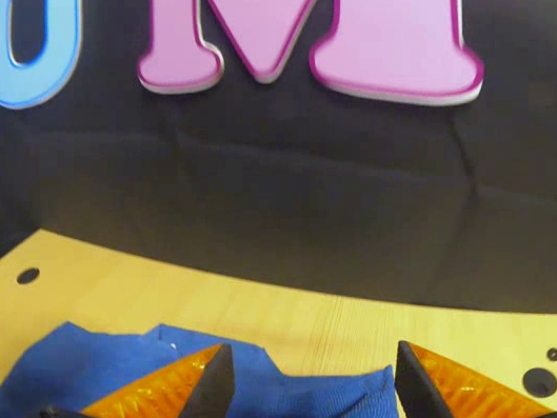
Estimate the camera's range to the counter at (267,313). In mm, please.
438 millimetres.
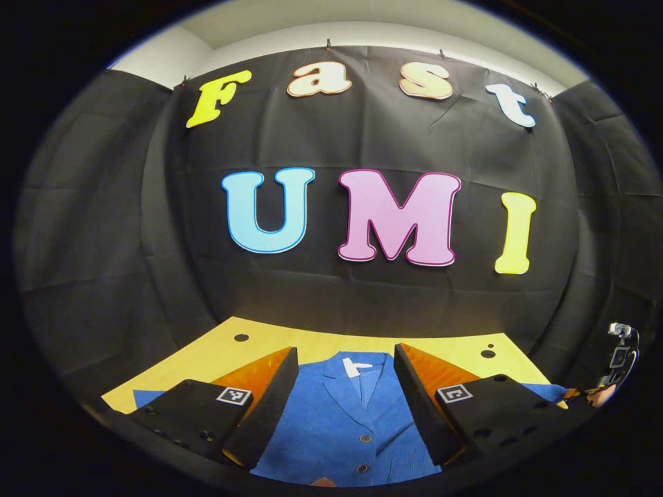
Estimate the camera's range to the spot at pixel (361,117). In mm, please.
580 millimetres.
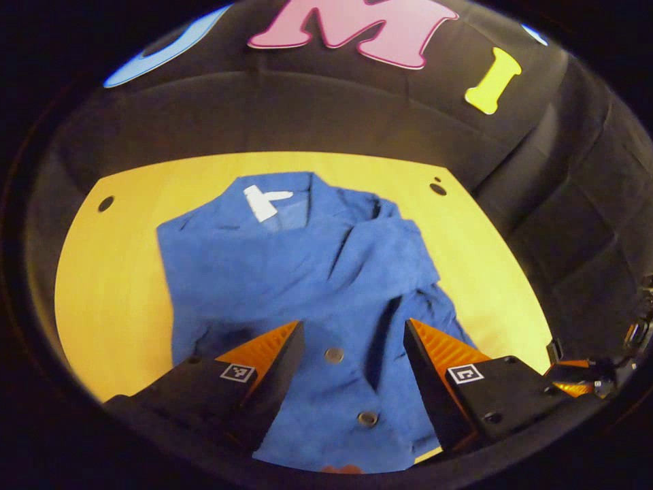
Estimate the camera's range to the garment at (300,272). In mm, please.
294 millimetres.
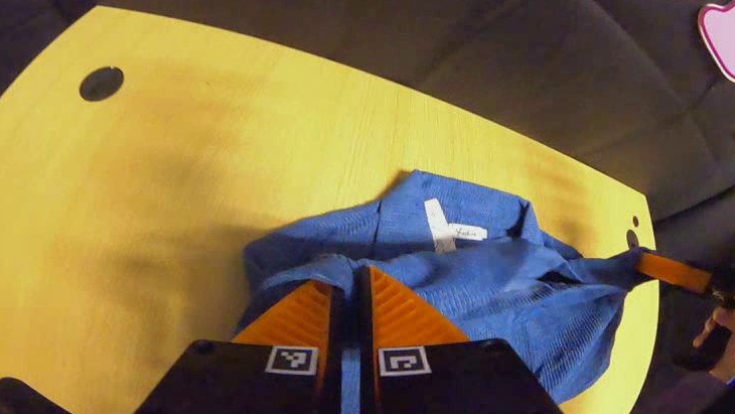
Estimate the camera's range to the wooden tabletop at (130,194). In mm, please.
234 millimetres.
